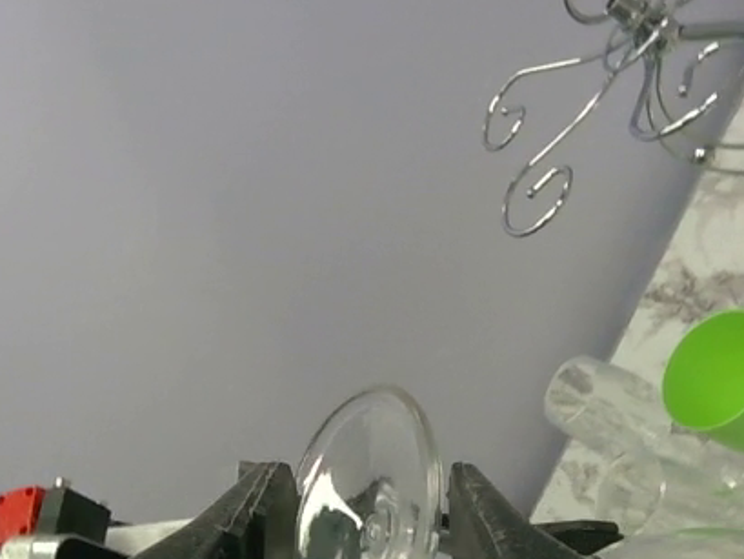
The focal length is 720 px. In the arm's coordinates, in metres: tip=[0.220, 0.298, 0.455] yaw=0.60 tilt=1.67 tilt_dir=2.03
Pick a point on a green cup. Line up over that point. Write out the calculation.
Green cup: pixel (741, 383)
Spot straight below the gripper: (418, 502)
Offset right in the picture ≈ -0.029 m, after correcting for the viewing angle (in raw pixels, the point is right of the landing spot)
Offset up in the picture ≈ 0.262 m
Picture right, in the arm's axes = (cos(yaw), sin(yaw)) = (cos(0.60), sin(0.60)) = (0.825, 0.565)
Picture up, in the arm's axes = (-sin(yaw), cos(yaw)) = (-0.565, 0.825)
Move = offset right · picture right + offset up · picture up = -0.029 · (0.825, 0.565) + 0.262 · (-0.565, 0.825) = (-0.172, 0.200) m
Target = tip + move = (0.220, 0.298) + (-0.172, 0.200) = (0.048, 0.498) m
Distance to move = √((-0.172)² + 0.200²) = 0.264 m
Lined up before the move (within 0.02 m)? 0.264 ≥ 0.02, so no
